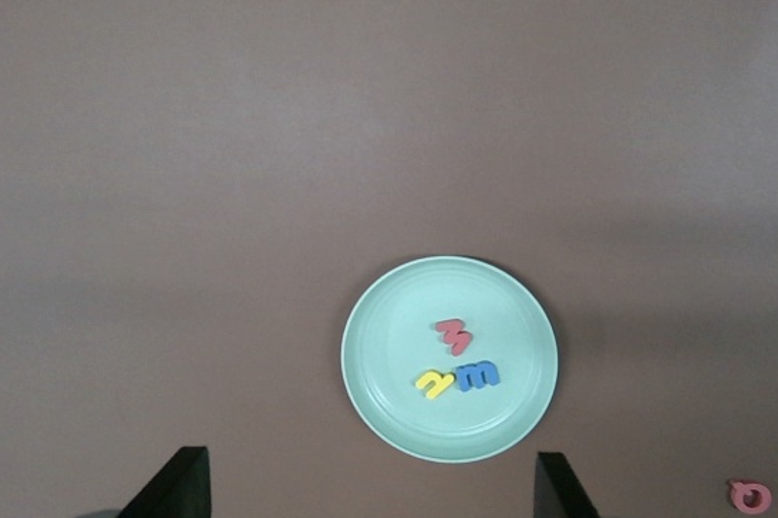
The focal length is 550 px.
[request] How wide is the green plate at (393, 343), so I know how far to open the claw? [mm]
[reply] around 199 mm
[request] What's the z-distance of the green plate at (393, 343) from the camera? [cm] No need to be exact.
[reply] around 53 cm
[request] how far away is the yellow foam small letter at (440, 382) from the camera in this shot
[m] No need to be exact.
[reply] around 0.53 m
